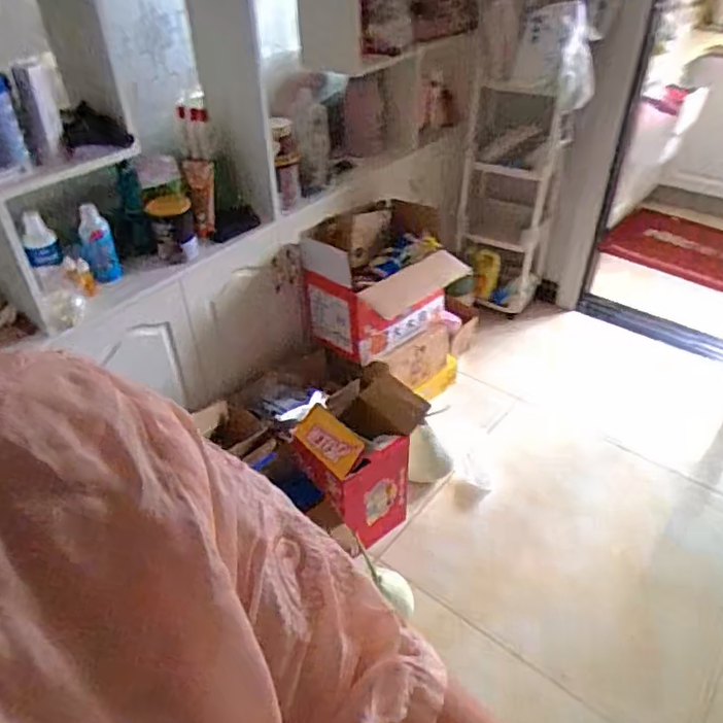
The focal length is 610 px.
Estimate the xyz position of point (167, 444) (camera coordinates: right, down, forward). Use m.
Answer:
(-0.074, 0.032, 0.232)

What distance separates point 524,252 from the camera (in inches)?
67.34

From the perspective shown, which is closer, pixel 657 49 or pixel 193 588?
pixel 193 588

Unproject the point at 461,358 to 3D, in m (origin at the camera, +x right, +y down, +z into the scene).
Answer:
(0.289, -0.007, 1.745)

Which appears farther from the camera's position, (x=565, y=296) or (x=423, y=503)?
(x=565, y=296)

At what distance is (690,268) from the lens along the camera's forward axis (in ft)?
6.154

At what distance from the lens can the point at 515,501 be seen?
4.961 ft

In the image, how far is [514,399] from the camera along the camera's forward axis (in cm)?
171.2

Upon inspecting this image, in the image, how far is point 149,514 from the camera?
8.53 inches

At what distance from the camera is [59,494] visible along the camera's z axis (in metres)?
0.198

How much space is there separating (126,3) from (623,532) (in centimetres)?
153.3

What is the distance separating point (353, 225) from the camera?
1431mm

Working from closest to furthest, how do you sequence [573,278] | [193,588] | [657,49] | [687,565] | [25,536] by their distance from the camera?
[25,536] < [193,588] < [687,565] < [657,49] < [573,278]

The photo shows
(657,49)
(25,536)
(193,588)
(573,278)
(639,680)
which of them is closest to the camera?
(25,536)

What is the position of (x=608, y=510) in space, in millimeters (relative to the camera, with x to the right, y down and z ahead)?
(613, 370, 1505)

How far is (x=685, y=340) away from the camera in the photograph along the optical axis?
1768 millimetres

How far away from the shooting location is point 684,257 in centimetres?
191.2

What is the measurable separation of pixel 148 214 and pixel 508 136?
2.925 ft

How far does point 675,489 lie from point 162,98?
1.505 metres

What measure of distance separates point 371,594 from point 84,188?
1097 mm

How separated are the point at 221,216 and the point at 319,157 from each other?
0.260 m

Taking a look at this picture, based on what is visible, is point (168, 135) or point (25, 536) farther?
point (168, 135)

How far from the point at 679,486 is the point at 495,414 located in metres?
0.487
